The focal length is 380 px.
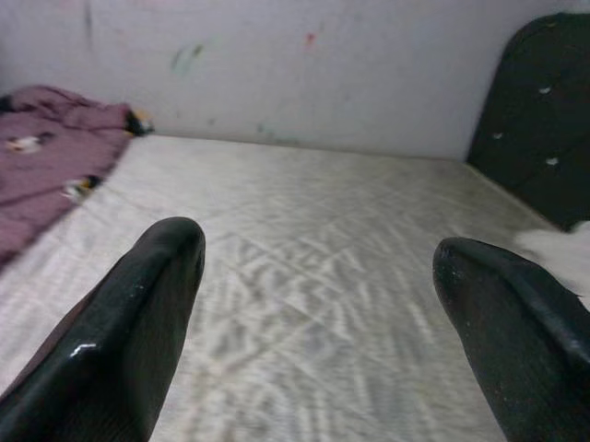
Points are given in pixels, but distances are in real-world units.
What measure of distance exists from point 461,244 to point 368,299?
2.046 ft

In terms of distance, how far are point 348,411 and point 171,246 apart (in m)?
0.49

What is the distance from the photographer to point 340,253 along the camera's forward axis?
815 millimetres

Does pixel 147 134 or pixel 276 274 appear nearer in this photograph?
pixel 276 274

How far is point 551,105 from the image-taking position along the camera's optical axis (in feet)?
3.58

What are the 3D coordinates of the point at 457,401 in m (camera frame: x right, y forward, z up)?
(0.227, 0.526, -0.255)

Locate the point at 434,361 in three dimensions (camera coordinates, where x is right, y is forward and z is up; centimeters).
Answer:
(21.6, 58.5, -22.0)

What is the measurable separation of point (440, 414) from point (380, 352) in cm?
11.9

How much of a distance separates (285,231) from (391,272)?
254mm

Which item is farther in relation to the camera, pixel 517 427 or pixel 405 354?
pixel 405 354

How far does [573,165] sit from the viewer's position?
101.1cm

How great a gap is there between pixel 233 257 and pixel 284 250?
0.11 meters

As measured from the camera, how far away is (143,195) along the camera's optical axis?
0.93 m

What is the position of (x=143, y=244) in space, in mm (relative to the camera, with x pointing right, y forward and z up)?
(-34, 81, -5)

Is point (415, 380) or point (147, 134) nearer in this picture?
point (415, 380)

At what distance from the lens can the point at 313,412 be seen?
0.48 meters

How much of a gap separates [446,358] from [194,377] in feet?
1.27

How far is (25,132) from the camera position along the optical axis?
106.9 cm

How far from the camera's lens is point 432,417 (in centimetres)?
49.9

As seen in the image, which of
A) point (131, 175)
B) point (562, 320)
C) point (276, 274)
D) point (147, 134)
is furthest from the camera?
point (147, 134)

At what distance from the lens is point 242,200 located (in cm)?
97.4

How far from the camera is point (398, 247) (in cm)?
86.9

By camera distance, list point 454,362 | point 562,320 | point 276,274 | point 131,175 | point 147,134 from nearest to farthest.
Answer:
point 562,320 → point 454,362 → point 276,274 → point 131,175 → point 147,134
